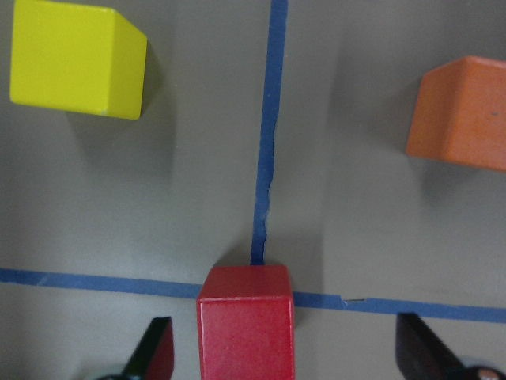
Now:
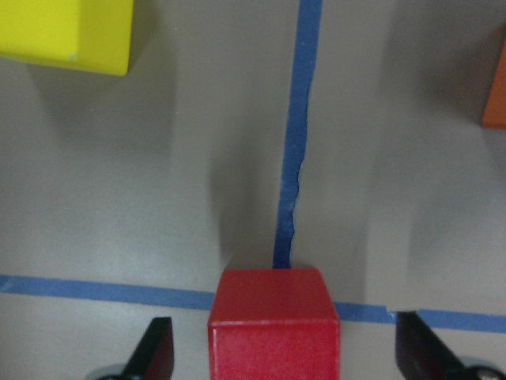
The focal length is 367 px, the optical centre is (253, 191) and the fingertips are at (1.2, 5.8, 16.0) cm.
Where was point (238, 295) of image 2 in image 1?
[221, 282]
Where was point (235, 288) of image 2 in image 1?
[219, 278]
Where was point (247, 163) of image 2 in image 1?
[229, 183]
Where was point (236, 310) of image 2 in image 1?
[218, 291]
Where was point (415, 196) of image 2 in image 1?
[359, 208]
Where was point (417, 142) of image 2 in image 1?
[358, 167]
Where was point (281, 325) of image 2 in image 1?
[250, 300]
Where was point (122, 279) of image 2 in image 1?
[133, 275]
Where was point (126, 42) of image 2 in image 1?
[140, 95]
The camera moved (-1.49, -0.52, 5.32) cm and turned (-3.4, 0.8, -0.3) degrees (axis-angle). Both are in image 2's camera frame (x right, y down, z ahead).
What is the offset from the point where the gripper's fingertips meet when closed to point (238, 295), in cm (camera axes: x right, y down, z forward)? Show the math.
Match in image 1: (221, 282)
Lens distortion: small
Without the rotation = (221, 282) rotated by (3.4, -0.8, 0.3) degrees = (216, 259)
Parallax in y = 259 - 295 = -36 px
Pixels from centre = 259 - 191 = 68 px
Depth = (focal length · move down - pixels from centre · move ahead) / parallax = (367 · (-0.52) - 68 · 5.32) / (-36) = (-190.84 - 361.76) / (-36) = -552.6 / (-36) = 15.4 cm
Right of the camera = (x - centre x) · depth / focal length = (238 - 253) · 15.4 / 367 = -0.6 cm
Down from the camera = (y - centre y) · depth / focal length = (295 - 191) · 15.4 / 367 = 4.4 cm
Offset = (right, down, depth) - fingertips = (-0.6, 4.4, 15.4) - (1.2, 5.8, 16.0) = (-1.8, -1.4, -0.6) cm
Between the fingers? maybe
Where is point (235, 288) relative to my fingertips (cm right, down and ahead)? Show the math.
Match in image 1: (219, 278)
Lens distortion: small
Without the rotation = (219, 278) rotated by (3.4, -0.8, 0.3) degrees = (214, 255)
Parallax in y = 255 - 288 = -33 px
Pixels from centre = 255 - 191 = 64 px
Depth = (focal length · move down - pixels from centre · move ahead) / parallax = (367 · (-0.52) - 64 · 5.32) / (-33) = (-190.84 - 340.48) / (-33) = -531.32 / (-33) = 16.1 cm
Right of the camera = (x - centre x) · depth / focal length = (235 - 253) · 16.1 / 367 = -0.8 cm
Down from the camera = (y - centre y) · depth / focal length = (288 - 191) · 16.1 / 367 = 4.3 cm
Offset = (right, down, depth) - fingertips = (-0.8, 4.3, 16.1) - (1.2, 5.8, 16.0) = (-2.0, -1.5, 0.1) cm
Between the fingers? maybe
